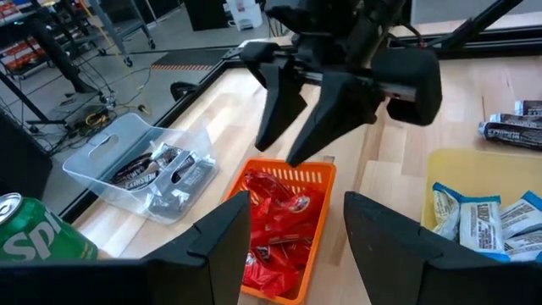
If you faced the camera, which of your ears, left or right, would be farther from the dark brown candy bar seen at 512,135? right
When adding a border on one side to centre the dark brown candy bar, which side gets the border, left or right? right
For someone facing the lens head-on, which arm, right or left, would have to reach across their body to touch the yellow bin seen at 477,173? right
